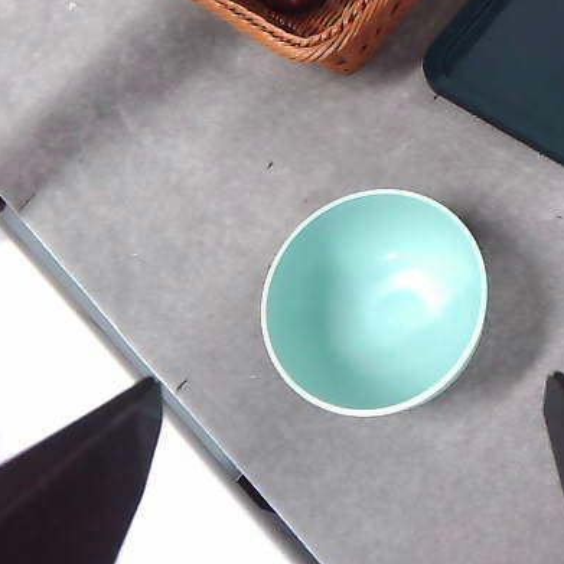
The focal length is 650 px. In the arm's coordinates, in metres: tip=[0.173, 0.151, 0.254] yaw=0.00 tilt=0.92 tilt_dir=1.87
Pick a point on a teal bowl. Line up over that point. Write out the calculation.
Teal bowl: pixel (375, 293)
Going straight down, the gripper lands at: (523, 515)
Offset right in the picture ≈ -0.069 m
Offset up in the picture ≈ 0.121 m
Picture right, in the arm's axes = (cos(yaw), sin(yaw)) = (cos(0.00), sin(0.00)) = (1.000, 0.000)
Picture up, in the arm's axes = (-sin(yaw), cos(yaw)) = (0.000, 1.000)
Move = offset right * picture right + offset up * picture up = -0.069 * (1.000, 0.000) + 0.121 * (0.000, 1.000) = (-0.069, 0.121) m
Target = tip + move = (0.173, 0.151) + (-0.069, 0.121) = (0.104, 0.272) m
Distance to move = sqrt((-0.069)^2 + 0.121^2) = 0.139 m
Already lined up (within 0.02 m)? 0.139 >= 0.02, so no
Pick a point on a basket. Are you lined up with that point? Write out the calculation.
Basket: pixel (344, 32)
Going straight down, the gripper lands at: (523, 515)
Offset right in the picture ≈ -0.065 m
Offset up in the picture ≈ 0.266 m
Picture right, in the arm's axes = (cos(yaw), sin(yaw)) = (cos(0.00), sin(0.00)) = (1.000, 0.000)
Picture up, in the arm's axes = (-sin(yaw), cos(yaw)) = (0.000, 1.000)
Move = offset right * picture right + offset up * picture up = -0.065 * (1.000, 0.000) + 0.266 * (0.000, 1.000) = (-0.065, 0.266) m
Target = tip + move = (0.173, 0.151) + (-0.065, 0.266) = (0.108, 0.417) m
Distance to move = sqrt((-0.065)^2 + 0.266^2) = 0.274 m
Lined up (within 0.02 m)? 0.274 >= 0.02, so no
